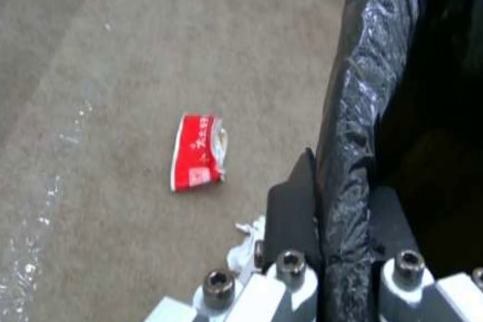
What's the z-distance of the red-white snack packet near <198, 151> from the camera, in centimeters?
68.2cm.

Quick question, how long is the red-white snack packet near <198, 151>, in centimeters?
14.4cm.

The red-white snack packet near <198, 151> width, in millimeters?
95mm.

